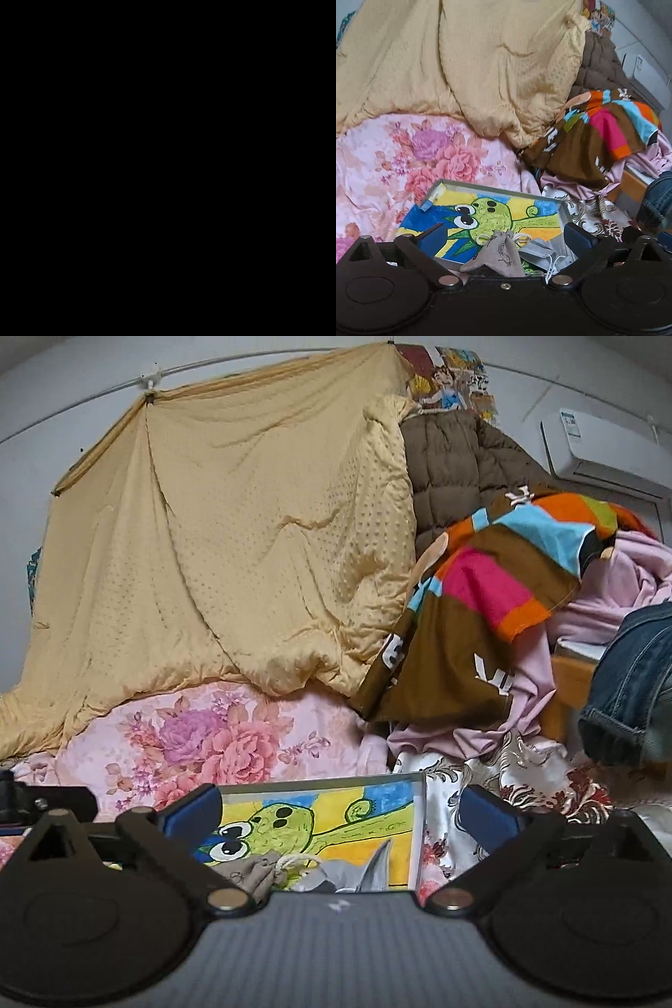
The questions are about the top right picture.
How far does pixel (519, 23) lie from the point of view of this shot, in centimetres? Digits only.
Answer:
79.3
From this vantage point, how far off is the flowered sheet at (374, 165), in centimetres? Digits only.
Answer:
44.9
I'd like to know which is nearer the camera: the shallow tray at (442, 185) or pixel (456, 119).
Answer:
shallow tray at (442, 185)
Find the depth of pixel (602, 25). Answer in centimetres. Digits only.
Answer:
101.5
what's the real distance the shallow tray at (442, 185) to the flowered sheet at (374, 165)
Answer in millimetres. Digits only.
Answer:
207
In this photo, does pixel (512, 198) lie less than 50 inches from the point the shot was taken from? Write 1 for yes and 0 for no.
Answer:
1
